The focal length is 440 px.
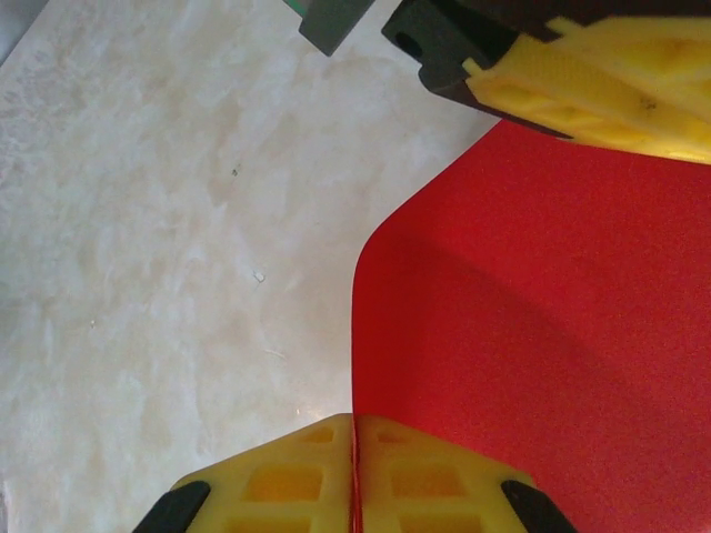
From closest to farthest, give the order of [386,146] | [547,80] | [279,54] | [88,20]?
[547,80], [386,146], [279,54], [88,20]

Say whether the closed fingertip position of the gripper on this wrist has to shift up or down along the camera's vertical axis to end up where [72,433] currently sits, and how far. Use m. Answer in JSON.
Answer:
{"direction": "down", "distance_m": 0.040}

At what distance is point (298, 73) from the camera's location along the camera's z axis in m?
0.198

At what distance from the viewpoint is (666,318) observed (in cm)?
9.8

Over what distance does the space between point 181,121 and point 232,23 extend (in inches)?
2.42

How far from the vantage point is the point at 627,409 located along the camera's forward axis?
9.7 cm

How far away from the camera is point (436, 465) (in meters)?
0.070

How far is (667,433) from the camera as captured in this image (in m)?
0.092

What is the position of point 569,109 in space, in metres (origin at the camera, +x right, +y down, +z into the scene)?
(0.039, -0.030, 0.079)

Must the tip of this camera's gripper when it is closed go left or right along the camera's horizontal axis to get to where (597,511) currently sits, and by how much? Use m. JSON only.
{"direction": "right", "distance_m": 0.052}

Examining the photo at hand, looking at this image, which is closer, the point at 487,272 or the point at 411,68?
the point at 487,272

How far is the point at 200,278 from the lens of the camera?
7.45 inches

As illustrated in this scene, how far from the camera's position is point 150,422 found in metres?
0.178

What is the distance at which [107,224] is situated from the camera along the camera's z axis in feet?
0.789

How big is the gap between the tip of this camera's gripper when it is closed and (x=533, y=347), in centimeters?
5.1

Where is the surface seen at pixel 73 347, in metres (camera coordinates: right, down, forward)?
(-0.144, 0.039, 0.221)

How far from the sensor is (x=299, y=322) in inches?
6.15

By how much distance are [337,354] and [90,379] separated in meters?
0.137

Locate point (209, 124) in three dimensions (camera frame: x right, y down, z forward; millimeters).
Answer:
(-74, -74, 220)

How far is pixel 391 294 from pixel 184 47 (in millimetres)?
216

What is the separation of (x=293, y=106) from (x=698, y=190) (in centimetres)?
15.2

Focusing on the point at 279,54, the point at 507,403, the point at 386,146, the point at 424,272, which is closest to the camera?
the point at 507,403

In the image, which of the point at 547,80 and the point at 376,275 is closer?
the point at 547,80

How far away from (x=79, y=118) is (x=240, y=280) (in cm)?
21.9

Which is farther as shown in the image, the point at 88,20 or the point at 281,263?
the point at 88,20

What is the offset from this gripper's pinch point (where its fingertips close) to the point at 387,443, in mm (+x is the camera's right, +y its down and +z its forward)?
(5, -5, -17)

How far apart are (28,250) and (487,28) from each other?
0.315m
